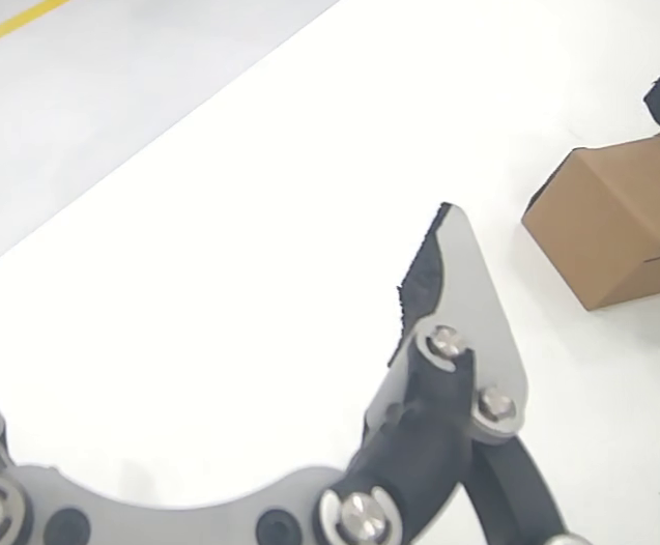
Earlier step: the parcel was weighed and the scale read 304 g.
**Tell me the distance from the viewpoint to the carton at x=633, y=219. (Unit: cm)**
35.3

**What distance separates pixel x=555, y=5 from the camera in cm?**
65.0

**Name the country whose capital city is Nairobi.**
Kenya

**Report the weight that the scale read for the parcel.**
304 g

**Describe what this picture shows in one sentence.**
A grey and black robot gripper is over a white surface, with a brown cardboard box partly in view on the right.

**what's the gap in depth from pixel x=443, y=455 to pixel x=251, y=145
(Unit: cm)**
36.3

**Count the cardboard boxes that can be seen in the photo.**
There is one cardboard box.

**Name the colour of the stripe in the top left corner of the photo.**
Yellow

